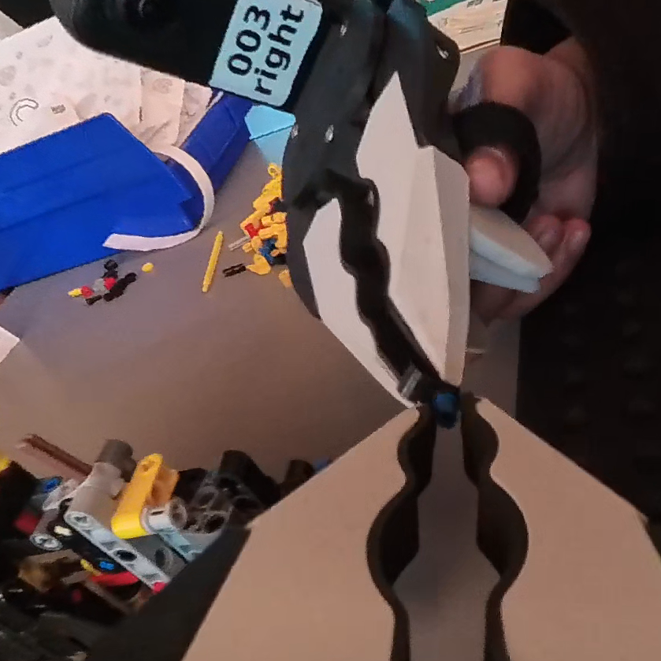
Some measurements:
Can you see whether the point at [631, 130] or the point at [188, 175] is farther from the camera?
The point at [188, 175].

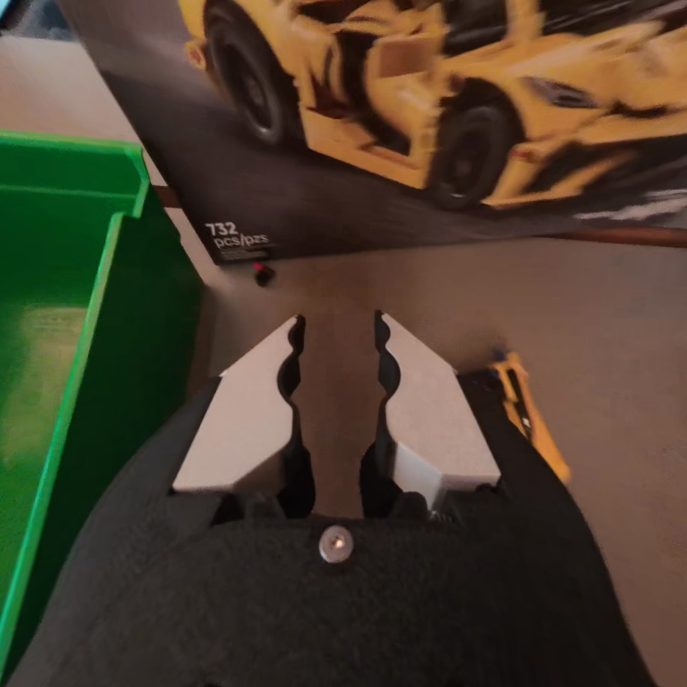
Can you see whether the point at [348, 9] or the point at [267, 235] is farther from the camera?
The point at [267, 235].

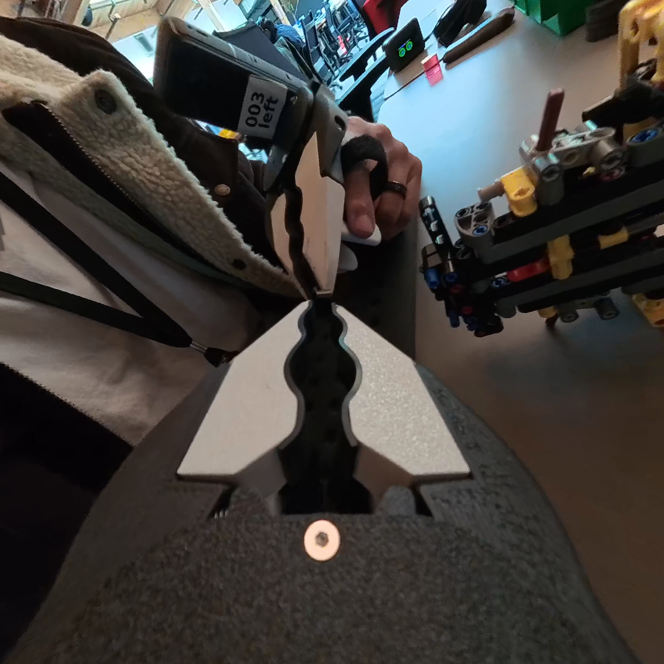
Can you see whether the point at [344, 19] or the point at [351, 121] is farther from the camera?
The point at [344, 19].

